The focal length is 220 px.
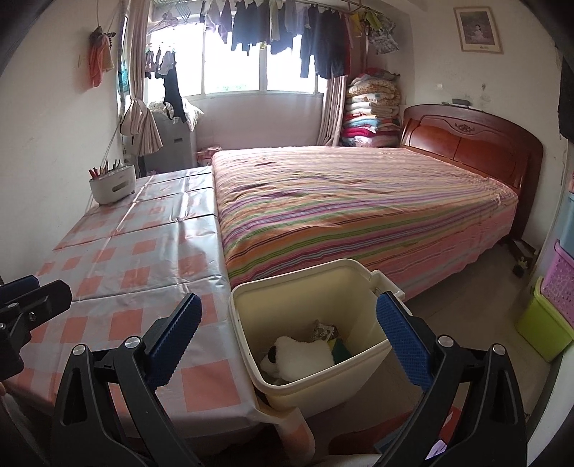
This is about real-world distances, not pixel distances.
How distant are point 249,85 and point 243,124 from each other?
1.828 ft

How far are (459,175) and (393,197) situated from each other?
107.2cm

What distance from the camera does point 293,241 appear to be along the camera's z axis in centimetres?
44.7

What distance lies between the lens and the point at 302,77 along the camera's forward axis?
2.195 m

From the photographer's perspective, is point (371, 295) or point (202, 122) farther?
point (202, 122)

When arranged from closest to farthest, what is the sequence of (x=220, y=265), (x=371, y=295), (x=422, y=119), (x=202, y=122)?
(x=371, y=295) → (x=220, y=265) → (x=422, y=119) → (x=202, y=122)

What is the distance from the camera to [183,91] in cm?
206.2

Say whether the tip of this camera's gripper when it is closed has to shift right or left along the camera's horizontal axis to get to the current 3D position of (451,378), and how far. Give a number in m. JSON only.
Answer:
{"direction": "right", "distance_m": 0.048}

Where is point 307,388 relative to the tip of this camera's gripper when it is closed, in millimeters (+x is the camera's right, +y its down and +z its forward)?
(17, 117, 51)

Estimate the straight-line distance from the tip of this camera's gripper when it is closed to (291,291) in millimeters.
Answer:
205

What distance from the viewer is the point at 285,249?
44.2 centimetres

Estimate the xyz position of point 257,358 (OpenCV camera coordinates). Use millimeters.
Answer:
(-54, 205, 323)

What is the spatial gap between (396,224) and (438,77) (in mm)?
2303

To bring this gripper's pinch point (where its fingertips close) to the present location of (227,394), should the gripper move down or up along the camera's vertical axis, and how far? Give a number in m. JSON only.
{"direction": "down", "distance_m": 0.120}

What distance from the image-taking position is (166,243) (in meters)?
0.417

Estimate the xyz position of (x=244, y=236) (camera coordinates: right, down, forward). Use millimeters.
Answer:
(-93, 3, 447)

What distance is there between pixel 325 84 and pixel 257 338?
316.5 centimetres

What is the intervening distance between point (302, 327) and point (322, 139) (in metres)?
2.930

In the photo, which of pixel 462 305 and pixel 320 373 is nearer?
pixel 320 373

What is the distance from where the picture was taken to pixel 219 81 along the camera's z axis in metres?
2.180

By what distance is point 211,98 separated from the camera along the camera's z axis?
2.241m

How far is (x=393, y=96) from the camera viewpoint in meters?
2.116

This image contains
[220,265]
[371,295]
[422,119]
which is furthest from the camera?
[422,119]

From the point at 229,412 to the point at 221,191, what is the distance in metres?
0.680

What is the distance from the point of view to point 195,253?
0.386 m

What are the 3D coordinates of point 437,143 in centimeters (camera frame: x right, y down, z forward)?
(148.4, -90.9, 169.9)

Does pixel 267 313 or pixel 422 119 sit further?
pixel 422 119
